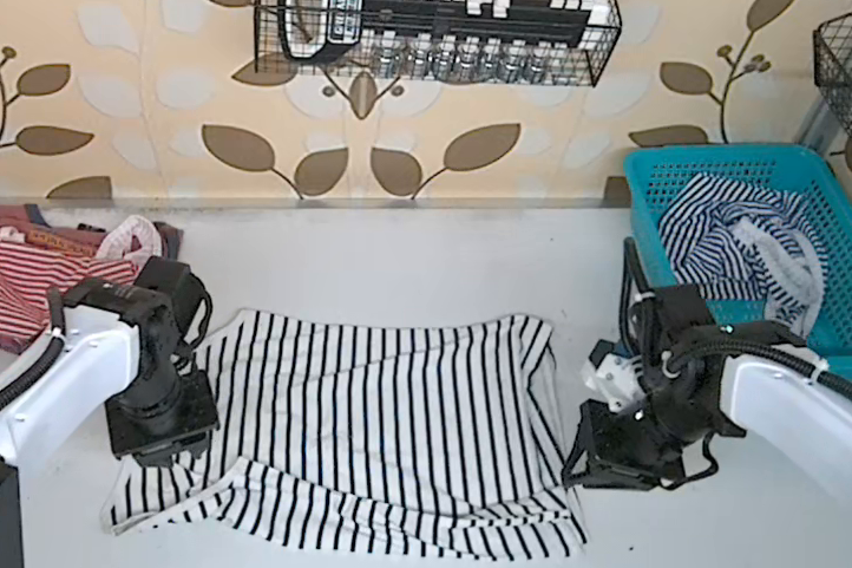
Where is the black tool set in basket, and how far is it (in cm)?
(558, 31), 84.8 cm
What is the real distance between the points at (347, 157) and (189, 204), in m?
0.240
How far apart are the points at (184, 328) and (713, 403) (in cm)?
43.4
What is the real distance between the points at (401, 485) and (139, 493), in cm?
28.8
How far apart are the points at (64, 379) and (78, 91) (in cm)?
64.7
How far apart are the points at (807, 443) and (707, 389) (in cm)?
10.1
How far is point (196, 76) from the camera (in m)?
1.102
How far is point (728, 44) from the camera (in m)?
1.073
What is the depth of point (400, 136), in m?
1.174
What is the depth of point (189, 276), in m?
0.781
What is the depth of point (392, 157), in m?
1.212
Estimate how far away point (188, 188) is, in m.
1.254
